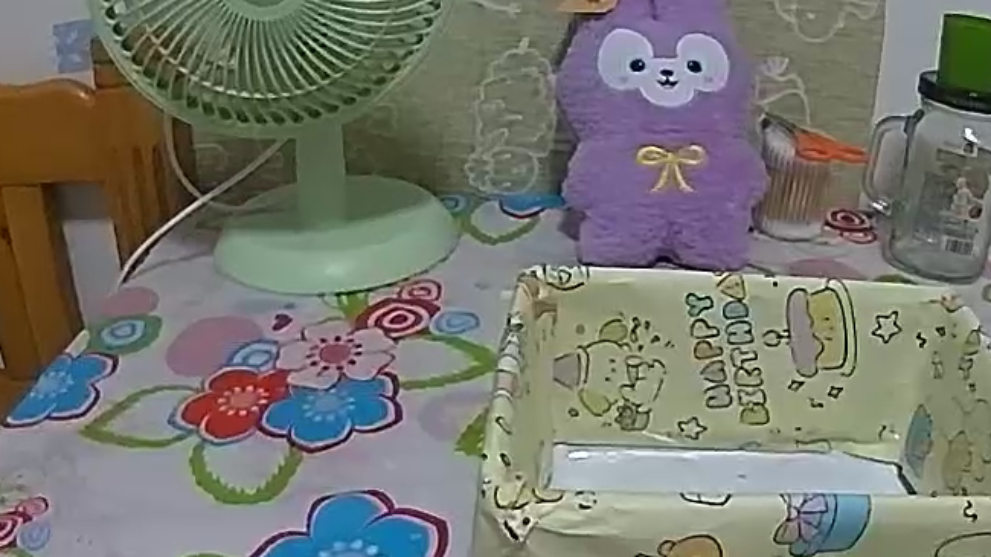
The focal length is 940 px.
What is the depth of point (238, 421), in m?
0.450
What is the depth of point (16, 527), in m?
0.355
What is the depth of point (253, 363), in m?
0.501
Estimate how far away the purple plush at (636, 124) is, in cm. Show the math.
Real size ≈ 12.2 cm
Edges: (574, 129), (750, 117)
Apparent size = √((750 - 574)² + (129 - 117)²) = 176 px
Depth = focal length · real size / apparent size = 940 · 12.2 / 176 = 65.2 cm
